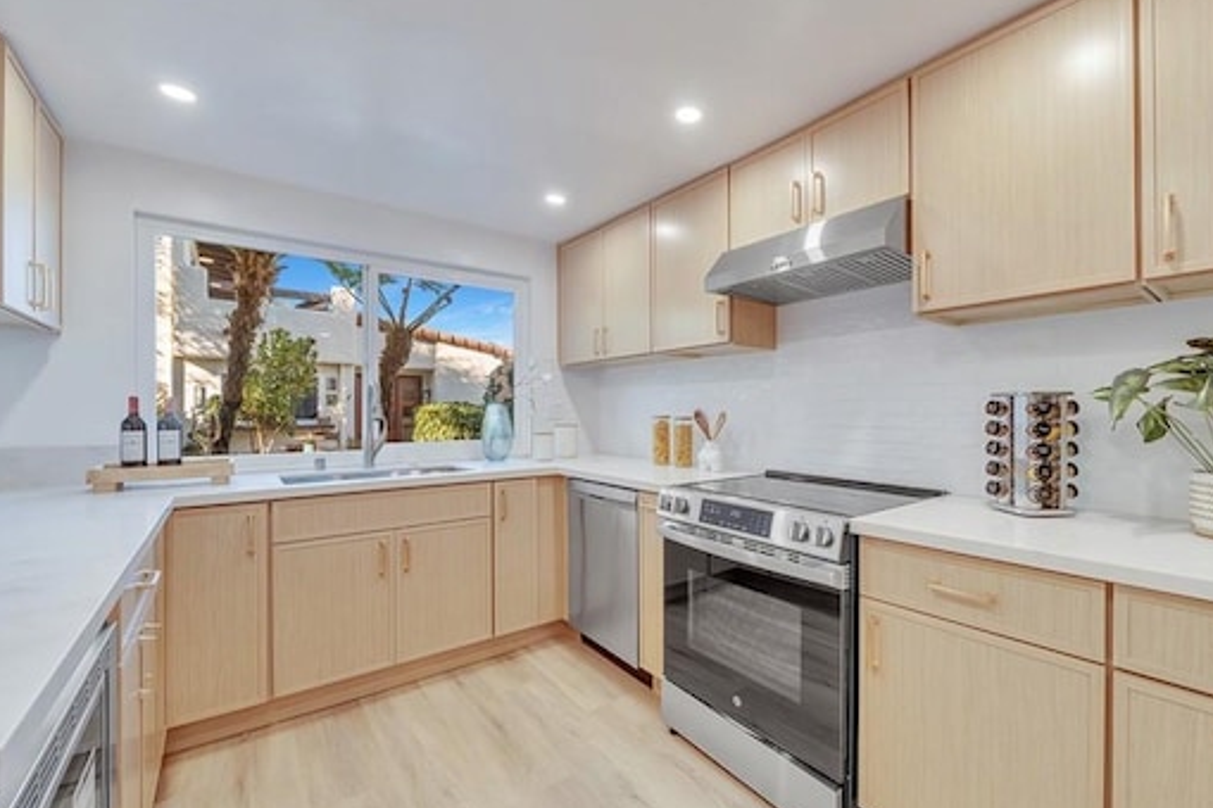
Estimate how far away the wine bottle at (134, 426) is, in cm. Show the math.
Opposite edges: (133, 395), (132, 466)
Physical size ≈ 26.8 cm
Size in the image = √((133 - 132)² + (466 - 395)²) = 71 px
Focal length ≈ 570 px
Depth = focal length × physical size / size in the image = 570 × 26.8 / 71 = 215.2 cm
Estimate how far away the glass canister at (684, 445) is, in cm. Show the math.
Opposite edges: (683, 415), (682, 468)
Physical size ≈ 27.7 cm
Size in the image = √((683 - 682)² + (468 - 415)²) = 53 px
Depth = focal length × physical size / size in the image = 570 × 27.7 / 53 = 297.9 cm
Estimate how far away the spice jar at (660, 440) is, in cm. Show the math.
Opposite edges: (661, 415), (660, 466)
Physical size ≈ 27.7 cm
Size in the image = √((661 - 660)² + (466 - 415)²) = 51 px
Depth = focal length × physical size / size in the image = 570 × 27.7 / 51 = 309.6 cm
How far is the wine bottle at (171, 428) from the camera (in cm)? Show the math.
Opposite edges: (167, 399), (167, 464)
Physical size ≈ 25.5 cm
Size in the image = 464 - 399 = 65 px
Depth = focal length × physical size / size in the image = 570 × 25.5 / 65 = 223.6 cm
